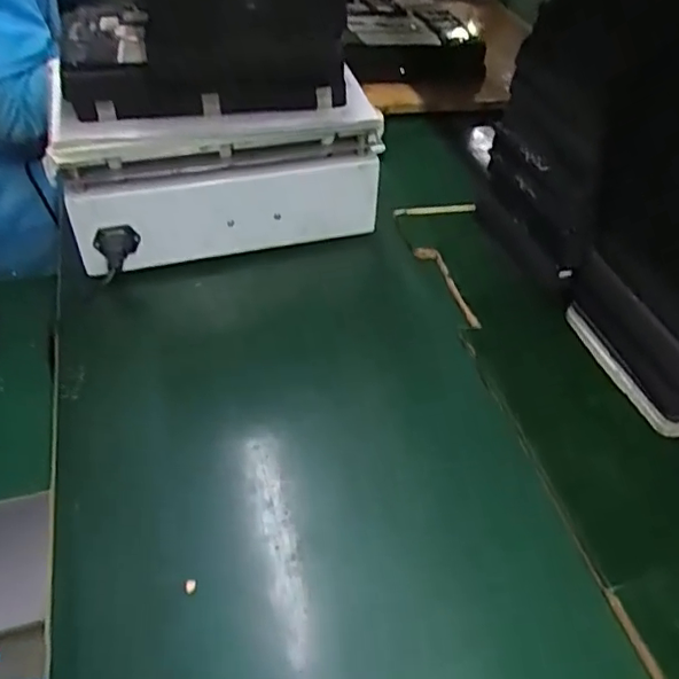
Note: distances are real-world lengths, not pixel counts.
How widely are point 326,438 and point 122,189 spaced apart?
1.238 feet

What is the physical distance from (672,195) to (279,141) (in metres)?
0.350

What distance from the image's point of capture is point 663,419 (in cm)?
53.1

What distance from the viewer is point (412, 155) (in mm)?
931

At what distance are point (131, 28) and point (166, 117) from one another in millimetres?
122

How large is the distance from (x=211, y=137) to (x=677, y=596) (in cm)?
53.0

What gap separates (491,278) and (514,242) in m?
0.043

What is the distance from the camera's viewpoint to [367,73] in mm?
1014

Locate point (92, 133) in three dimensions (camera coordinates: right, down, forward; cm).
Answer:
(-22.4, -18.6, 58.4)

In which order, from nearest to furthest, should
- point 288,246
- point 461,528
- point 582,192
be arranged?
point 582,192
point 288,246
point 461,528

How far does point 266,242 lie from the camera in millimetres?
694

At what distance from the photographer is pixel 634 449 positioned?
0.549 m

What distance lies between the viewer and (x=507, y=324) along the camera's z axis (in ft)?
2.193

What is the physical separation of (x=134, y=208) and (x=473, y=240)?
36.0 centimetres

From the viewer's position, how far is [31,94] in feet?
2.821

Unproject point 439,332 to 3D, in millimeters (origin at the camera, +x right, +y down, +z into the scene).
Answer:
(115, -9, 738)

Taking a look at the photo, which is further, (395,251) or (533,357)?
(395,251)

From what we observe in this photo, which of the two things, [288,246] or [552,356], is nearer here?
[552,356]

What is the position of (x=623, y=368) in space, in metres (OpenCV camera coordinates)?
(0.253, 0.026, 0.575)

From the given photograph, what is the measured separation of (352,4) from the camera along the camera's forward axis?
1.240m

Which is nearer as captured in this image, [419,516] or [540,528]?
[540,528]

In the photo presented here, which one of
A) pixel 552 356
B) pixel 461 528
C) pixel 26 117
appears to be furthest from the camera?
pixel 26 117

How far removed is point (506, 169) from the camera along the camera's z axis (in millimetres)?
663
